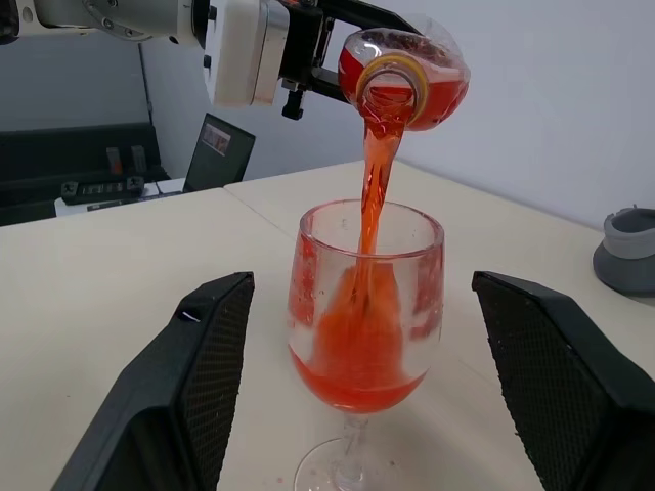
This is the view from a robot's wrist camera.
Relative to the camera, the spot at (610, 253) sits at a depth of 17.5in.
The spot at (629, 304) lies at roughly 16.6in from the camera.
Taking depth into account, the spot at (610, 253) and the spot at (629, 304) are 2.3in apart.
